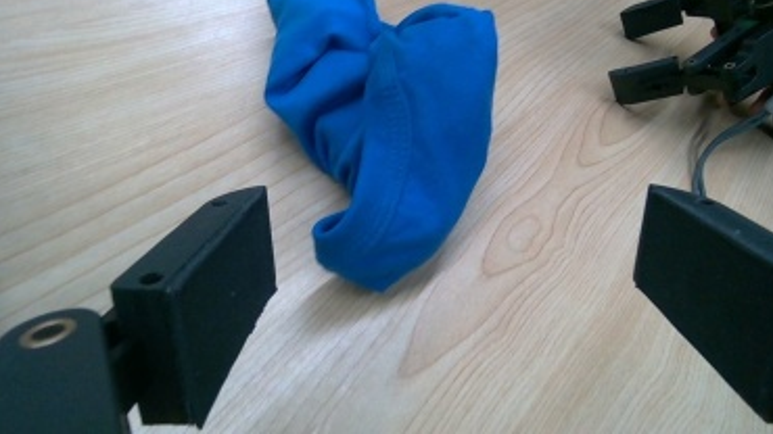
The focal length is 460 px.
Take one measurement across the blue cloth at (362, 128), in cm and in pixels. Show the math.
Physical span ~ 8.3 cm
Opposite edges: (290, 127), (488, 132)
Span in pixels = sqrt((488 - 290)**2 + (132 - 127)**2) = 198 px
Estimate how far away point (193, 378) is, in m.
0.065
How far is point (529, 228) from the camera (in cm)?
21.6
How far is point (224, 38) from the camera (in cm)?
24.8
